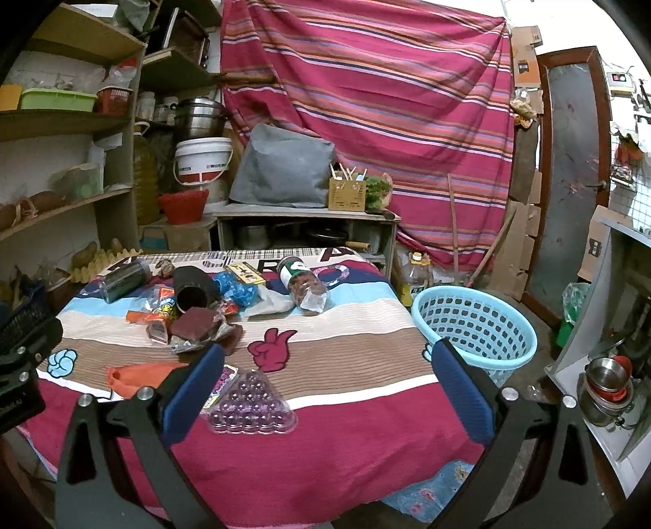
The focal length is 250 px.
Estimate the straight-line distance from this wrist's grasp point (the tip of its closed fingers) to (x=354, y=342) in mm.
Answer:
219

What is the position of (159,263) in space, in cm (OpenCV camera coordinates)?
(-39.9, -1.0, 50.3)

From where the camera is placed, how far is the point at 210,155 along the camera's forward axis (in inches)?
39.17

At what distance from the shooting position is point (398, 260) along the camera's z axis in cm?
137.7

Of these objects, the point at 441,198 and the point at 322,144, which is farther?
the point at 441,198

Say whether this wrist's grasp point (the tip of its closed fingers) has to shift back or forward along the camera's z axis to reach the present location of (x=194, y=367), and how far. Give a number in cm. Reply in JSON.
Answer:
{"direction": "back", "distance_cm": 4.7}

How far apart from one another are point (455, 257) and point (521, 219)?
643 millimetres

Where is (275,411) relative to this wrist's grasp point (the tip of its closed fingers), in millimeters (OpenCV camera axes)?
(-51, 106, 86)

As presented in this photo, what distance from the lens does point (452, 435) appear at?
191 mm

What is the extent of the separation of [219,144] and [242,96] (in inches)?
15.09

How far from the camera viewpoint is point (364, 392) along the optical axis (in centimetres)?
25.3

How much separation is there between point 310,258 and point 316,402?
0.427 meters

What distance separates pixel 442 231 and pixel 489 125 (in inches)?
32.60

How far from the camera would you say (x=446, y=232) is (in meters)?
1.452

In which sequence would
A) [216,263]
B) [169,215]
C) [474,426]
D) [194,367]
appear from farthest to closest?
1. [169,215]
2. [216,263]
3. [194,367]
4. [474,426]

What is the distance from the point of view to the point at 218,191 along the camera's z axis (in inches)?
43.36

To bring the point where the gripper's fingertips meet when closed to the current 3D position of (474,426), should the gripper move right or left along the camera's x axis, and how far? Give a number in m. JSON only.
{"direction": "right", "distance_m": 0.049}

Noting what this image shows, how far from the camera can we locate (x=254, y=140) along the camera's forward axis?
0.970 metres

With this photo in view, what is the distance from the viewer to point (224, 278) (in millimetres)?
424

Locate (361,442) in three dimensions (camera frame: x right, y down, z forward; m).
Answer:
(0.034, 0.167, 0.194)

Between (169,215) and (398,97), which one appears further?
(398,97)

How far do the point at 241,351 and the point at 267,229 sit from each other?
33.55 inches

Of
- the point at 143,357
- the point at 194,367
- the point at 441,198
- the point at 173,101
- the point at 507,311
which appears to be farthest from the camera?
the point at 441,198

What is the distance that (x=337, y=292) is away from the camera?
465mm

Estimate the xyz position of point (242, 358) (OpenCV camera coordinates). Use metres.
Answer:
(-0.109, 0.119, 0.299)

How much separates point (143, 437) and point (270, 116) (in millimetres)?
1365

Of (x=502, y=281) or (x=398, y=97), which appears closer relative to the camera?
(x=398, y=97)
